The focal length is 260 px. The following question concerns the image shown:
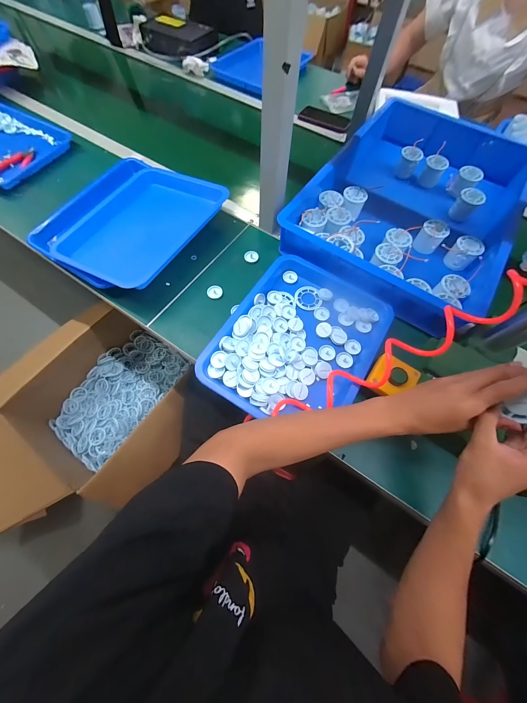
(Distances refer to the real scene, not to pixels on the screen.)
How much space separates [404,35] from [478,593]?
1797 mm

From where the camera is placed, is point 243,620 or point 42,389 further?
point 42,389

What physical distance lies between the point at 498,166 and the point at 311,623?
1.063 metres

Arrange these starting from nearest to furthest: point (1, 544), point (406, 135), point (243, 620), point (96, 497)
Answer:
point (243, 620) < point (96, 497) < point (406, 135) < point (1, 544)

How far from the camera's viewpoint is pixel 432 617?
321 mm

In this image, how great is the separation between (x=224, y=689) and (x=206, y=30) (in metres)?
1.592

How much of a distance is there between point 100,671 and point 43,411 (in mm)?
1029

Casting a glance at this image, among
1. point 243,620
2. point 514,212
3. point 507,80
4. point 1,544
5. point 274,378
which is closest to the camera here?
point 243,620

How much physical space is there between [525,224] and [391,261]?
1.580 ft

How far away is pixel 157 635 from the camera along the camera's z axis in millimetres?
140

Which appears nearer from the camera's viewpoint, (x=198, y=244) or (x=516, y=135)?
(x=198, y=244)

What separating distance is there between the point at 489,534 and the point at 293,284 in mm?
529

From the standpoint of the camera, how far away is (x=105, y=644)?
122 mm

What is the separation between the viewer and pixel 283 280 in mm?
554

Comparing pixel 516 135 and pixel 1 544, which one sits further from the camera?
pixel 1 544

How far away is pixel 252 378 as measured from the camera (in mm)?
442

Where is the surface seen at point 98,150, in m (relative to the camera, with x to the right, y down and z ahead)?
(-0.470, -0.572, 0.733)

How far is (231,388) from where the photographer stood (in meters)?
0.450

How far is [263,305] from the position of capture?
0.501m

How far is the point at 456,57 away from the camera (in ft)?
2.851

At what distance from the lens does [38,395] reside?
2.818 ft

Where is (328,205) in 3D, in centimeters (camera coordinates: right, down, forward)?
(14.8, -33.2, 58.4)

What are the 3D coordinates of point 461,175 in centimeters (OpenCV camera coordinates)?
(50.4, -44.8, 65.4)
